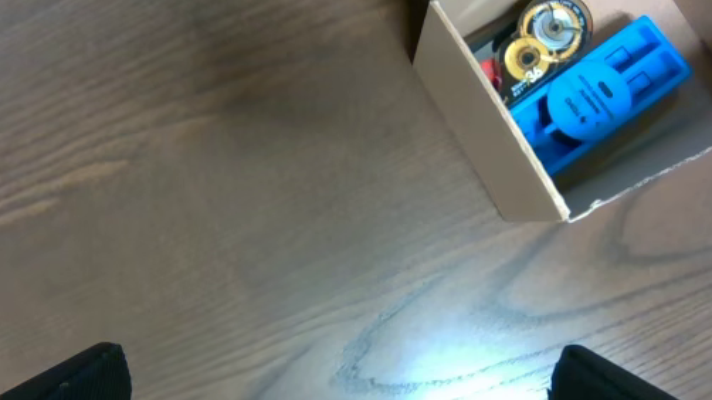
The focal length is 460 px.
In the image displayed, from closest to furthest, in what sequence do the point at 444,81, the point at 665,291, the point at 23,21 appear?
1. the point at 444,81
2. the point at 665,291
3. the point at 23,21

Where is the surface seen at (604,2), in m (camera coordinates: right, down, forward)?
(0.178, -0.142, 0.338)

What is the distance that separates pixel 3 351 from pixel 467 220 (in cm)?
35.9

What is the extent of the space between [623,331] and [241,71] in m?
0.33

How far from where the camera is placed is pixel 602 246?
329mm

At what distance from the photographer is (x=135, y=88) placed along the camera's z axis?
0.34 metres

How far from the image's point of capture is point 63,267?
1.097 ft

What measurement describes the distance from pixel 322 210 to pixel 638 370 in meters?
0.25

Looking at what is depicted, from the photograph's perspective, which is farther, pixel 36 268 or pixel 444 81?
pixel 36 268

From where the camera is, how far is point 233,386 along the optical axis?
32.7 cm

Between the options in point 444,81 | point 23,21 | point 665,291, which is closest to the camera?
point 444,81

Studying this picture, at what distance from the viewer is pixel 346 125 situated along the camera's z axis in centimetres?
33.8

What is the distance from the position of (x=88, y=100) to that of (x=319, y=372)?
0.881ft

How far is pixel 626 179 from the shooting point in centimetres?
24.2

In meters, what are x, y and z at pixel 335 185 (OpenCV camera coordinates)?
(-0.015, -0.011, 0.335)

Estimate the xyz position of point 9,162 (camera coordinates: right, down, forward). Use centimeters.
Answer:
(-26.8, -2.9, 34.1)

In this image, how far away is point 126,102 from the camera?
1.123ft

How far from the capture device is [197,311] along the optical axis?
331 mm

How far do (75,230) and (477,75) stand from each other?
0.30m

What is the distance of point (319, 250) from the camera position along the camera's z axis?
0.33m

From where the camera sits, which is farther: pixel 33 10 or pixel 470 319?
pixel 33 10

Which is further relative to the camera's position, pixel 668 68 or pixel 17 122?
pixel 17 122

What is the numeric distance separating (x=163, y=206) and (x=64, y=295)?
10.1 centimetres
